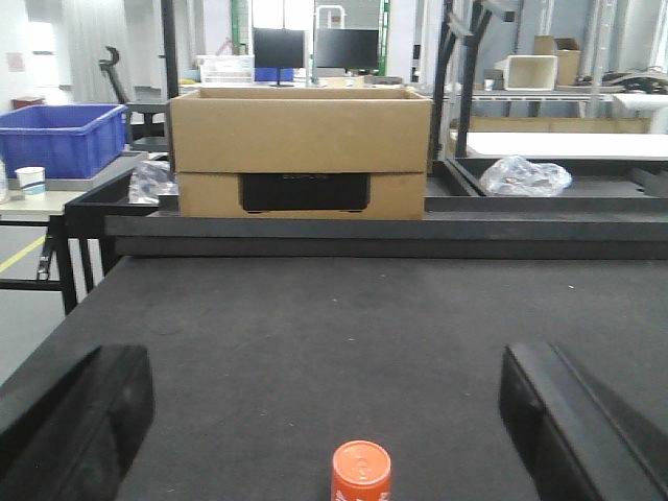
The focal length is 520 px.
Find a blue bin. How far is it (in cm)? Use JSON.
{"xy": [63, 137], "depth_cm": 146.2}
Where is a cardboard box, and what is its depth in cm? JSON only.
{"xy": [301, 151], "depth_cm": 92.2}
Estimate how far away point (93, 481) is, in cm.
7.8
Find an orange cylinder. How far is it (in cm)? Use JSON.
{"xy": [362, 473], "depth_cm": 40.0}
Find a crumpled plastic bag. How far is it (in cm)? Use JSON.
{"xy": [529, 173], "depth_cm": 168.9}
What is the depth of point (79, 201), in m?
1.361
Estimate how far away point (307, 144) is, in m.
0.918
